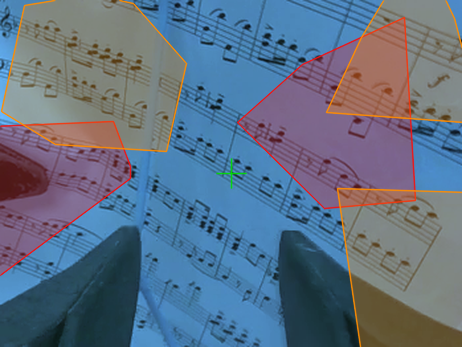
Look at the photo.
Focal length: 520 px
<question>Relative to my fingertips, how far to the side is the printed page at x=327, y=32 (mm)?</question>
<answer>Right: 34 millimetres.</answer>
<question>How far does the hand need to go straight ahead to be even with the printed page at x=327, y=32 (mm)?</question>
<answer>44 millimetres.</answer>
